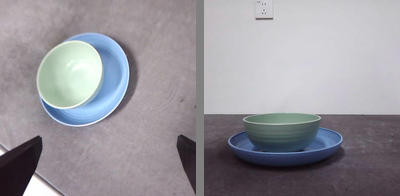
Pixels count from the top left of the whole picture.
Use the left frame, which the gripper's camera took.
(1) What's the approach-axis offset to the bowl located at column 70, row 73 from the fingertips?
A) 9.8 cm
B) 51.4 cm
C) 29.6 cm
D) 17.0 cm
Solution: C
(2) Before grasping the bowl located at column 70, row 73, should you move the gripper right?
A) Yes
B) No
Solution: B
